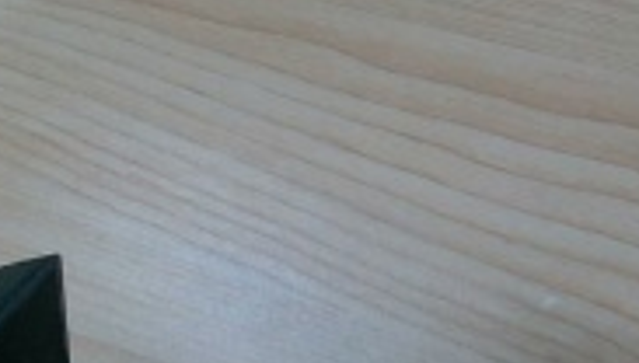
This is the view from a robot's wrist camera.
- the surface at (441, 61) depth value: 0.19 m.
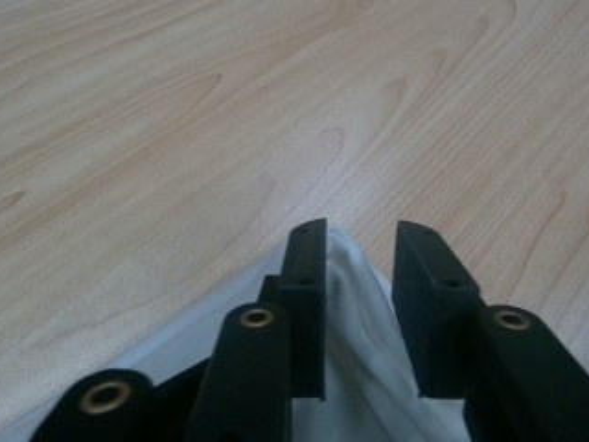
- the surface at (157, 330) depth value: 0.13 m.
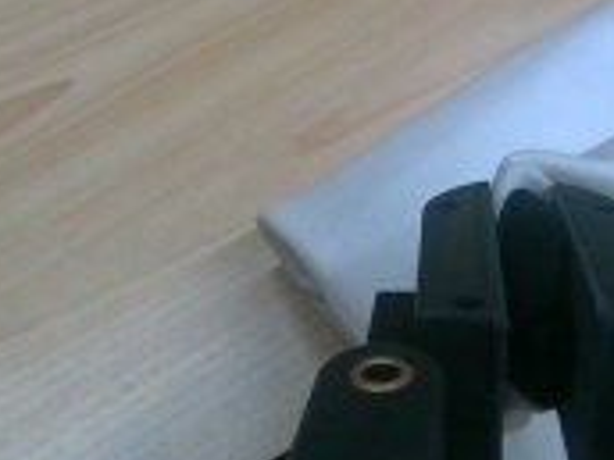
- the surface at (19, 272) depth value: 0.19 m.
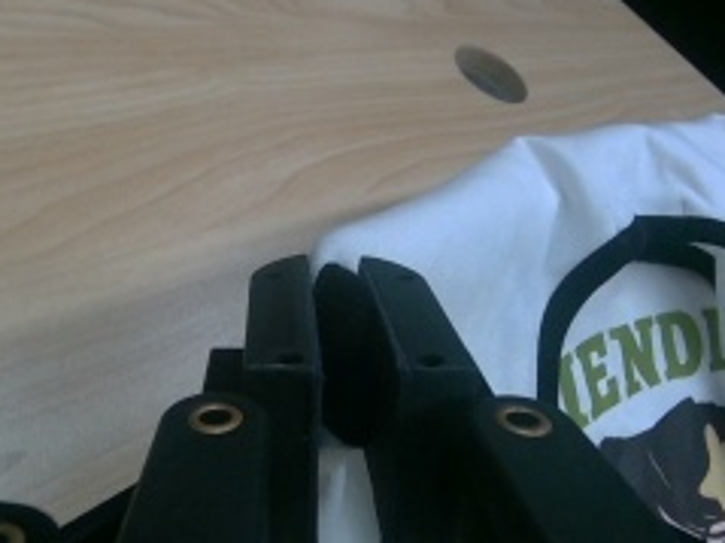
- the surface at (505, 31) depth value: 0.44 m.
